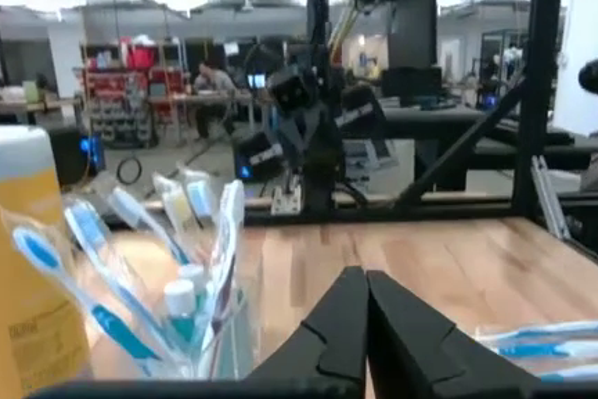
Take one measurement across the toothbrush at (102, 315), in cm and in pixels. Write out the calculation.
Physical size ≈ 12.7 cm
Opposite edges: (15, 228), (154, 367)
Size in the image = sqrt((154 - 15)^2 + (367 - 228)^2) = 197 px
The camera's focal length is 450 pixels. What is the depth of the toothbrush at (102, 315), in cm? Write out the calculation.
Depth = focal length * physical size / size in the image = 450 * 12.7 / 197 = 29.0 cm
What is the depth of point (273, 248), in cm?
73.1
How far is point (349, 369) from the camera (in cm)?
6.1
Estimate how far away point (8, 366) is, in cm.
34.3
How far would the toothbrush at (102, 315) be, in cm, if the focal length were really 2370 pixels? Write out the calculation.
Depth = focal length * physical size / size in the image = 2370 * 12.7 / 197 = 152.8 cm
